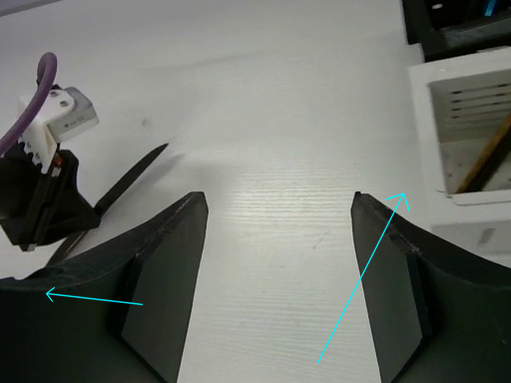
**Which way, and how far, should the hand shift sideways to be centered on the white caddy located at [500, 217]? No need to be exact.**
right: 118 mm

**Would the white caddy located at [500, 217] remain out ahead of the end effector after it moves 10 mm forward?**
yes

